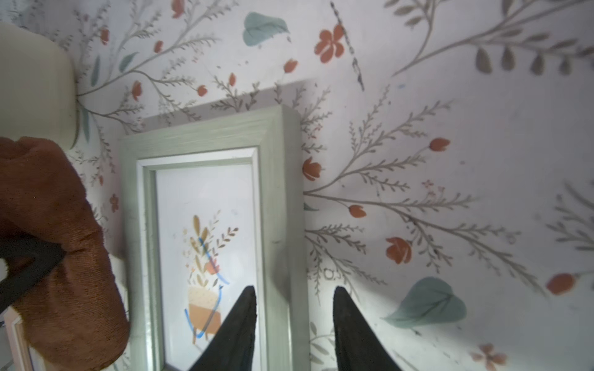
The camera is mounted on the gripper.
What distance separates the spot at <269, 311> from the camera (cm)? 11.4
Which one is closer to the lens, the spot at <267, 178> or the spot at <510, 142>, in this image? spot at <510, 142>
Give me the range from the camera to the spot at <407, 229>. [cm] 9.6
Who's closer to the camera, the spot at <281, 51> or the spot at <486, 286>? spot at <486, 286>
